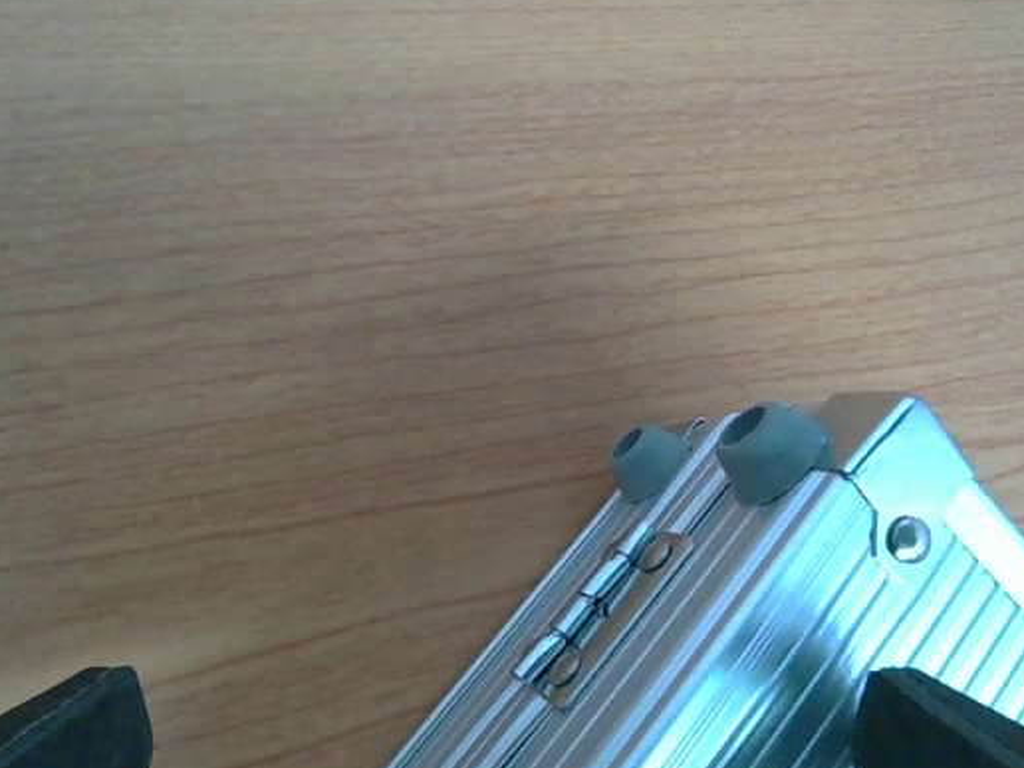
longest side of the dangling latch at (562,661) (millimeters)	29
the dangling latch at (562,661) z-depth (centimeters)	10.9
